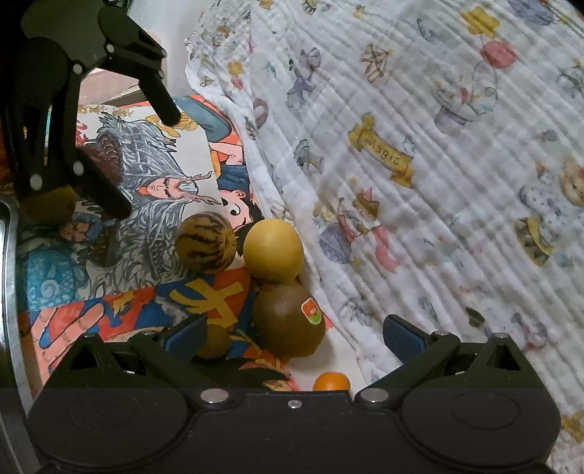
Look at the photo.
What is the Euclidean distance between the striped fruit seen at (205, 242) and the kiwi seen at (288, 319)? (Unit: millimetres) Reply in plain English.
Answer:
It comes to 87 mm.
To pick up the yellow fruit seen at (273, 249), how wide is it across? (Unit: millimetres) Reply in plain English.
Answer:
I'd estimate 55 mm.
